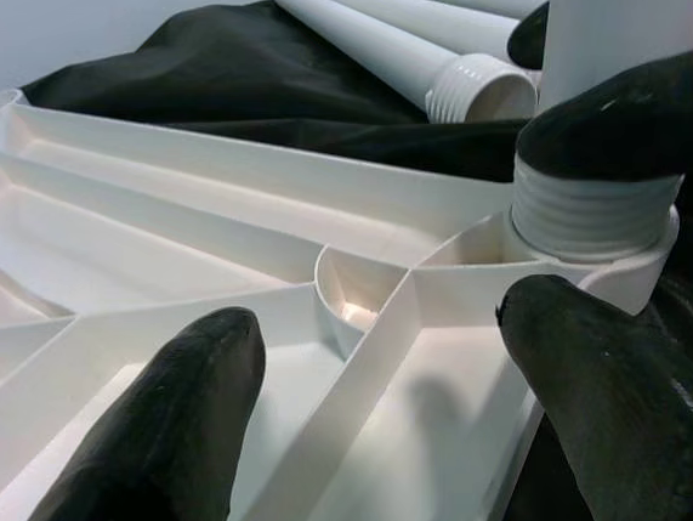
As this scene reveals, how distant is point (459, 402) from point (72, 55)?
458mm

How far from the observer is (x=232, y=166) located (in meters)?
0.254

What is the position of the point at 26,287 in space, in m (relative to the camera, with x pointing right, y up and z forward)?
(-0.150, -0.013, 0.229)

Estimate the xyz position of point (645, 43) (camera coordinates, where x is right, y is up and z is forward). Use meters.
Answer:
(0.073, 0.053, 0.120)

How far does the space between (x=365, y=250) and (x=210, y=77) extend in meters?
0.227

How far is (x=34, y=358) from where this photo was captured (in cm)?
16.5

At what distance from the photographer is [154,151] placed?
0.281 meters

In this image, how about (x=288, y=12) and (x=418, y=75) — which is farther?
(x=288, y=12)

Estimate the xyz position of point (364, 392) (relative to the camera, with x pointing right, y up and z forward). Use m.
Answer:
(0.005, -0.039, 0.147)

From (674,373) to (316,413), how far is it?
0.092 metres

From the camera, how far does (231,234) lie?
216 mm

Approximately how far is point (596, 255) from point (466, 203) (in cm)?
5.4

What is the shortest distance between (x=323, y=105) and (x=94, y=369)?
0.203 metres

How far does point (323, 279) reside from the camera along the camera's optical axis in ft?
0.560

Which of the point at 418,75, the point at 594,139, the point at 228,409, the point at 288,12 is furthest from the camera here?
the point at 288,12

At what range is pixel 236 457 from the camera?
83mm

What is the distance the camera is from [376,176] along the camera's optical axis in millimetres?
211

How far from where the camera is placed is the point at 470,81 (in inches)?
9.33

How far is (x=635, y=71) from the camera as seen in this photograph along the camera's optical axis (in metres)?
0.118

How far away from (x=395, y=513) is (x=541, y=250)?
0.091 metres

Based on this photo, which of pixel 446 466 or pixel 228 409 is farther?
pixel 446 466

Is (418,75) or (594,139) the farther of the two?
(418,75)

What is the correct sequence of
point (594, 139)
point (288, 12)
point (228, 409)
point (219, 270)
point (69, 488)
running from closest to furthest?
1. point (69, 488)
2. point (228, 409)
3. point (594, 139)
4. point (219, 270)
5. point (288, 12)
